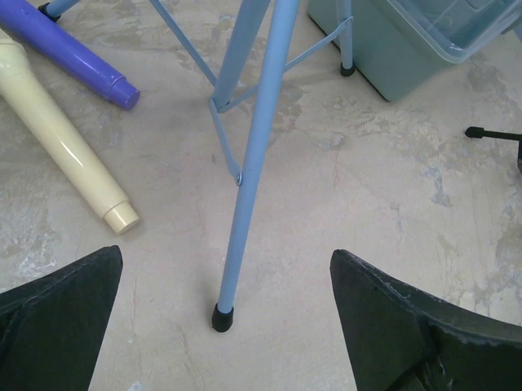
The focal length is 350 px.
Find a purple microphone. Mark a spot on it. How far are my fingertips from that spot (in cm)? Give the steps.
Where the fingertips would meet: pixel (225, 255), depth ≈ 14.8 cm
Purple microphone: pixel (83, 64), depth ≈ 35.0 cm
Ahead = object depth − fingertip depth = 35.0 − 14.8 = 20.2 cm
Right of the fingertips ≈ -15.2 cm
Down from the fingertips ≈ -15.7 cm
Straight-line distance = √(ahead² + right² + down²) = √(20.2² + (-15.2)² + (-15.7)²) = 29.8 cm
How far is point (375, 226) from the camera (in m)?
0.41
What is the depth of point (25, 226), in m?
0.31
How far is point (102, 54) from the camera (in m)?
0.39
